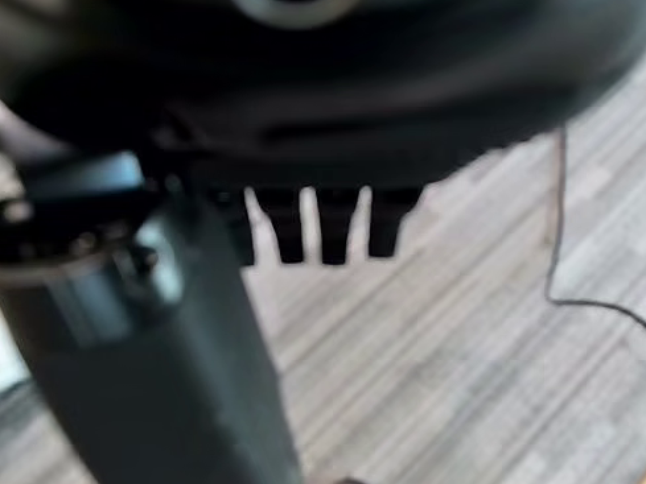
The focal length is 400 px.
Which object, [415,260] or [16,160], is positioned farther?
[415,260]

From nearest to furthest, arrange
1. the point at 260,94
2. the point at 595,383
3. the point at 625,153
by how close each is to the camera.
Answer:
the point at 260,94 → the point at 595,383 → the point at 625,153

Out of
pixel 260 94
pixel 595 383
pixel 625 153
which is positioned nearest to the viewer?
pixel 260 94

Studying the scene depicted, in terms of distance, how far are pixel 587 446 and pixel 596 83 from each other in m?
0.618

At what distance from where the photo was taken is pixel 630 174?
687 mm

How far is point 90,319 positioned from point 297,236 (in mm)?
80

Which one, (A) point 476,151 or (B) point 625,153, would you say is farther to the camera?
(B) point 625,153

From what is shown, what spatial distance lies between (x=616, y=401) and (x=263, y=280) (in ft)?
1.793

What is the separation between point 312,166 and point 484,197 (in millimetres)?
693

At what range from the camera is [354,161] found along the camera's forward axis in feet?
0.218

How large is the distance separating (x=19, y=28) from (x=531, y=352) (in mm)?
646

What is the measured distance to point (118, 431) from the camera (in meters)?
0.074

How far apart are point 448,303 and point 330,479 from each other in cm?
30.6

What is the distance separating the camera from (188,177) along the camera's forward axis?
0.071 m

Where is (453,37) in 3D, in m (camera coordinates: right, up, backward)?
(0.015, 0.024, -0.048)

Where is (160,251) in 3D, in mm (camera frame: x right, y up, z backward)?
(-27, -2, -66)

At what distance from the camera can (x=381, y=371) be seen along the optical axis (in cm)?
57.7

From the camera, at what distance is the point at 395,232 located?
134 millimetres

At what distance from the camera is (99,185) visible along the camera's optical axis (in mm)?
67

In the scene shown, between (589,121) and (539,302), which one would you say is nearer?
(539,302)

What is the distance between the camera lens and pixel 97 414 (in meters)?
0.071

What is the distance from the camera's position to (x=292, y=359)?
0.603 metres

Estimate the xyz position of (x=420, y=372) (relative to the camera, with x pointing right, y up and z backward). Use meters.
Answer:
(0.143, -0.192, -0.569)
